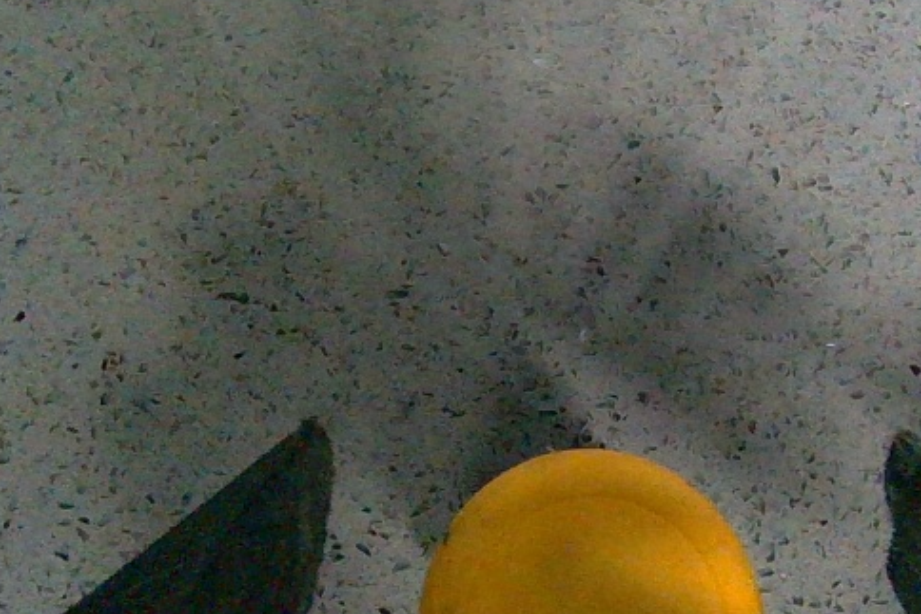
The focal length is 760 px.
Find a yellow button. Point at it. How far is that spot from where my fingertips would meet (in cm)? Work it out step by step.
Where the fingertips would meet: at (600, 450), depth: about 10.2 cm
Yellow button: at (592, 607), depth: about 8.0 cm
Ahead = object depth - fingertip depth = 8.0 - 10.2 = -2.2 cm
Right of the fingertips: about -0.3 cm
Down from the fingertips: about 1.2 cm
Distance = sqrt(ahead^2 + right^2 + down^2) = sqrt((-2.2)^2 + (-0.3)^2 + 1.2^2) = 2.5 cm
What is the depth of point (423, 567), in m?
0.152
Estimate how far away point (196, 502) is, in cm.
15.4
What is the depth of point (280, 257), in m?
0.174
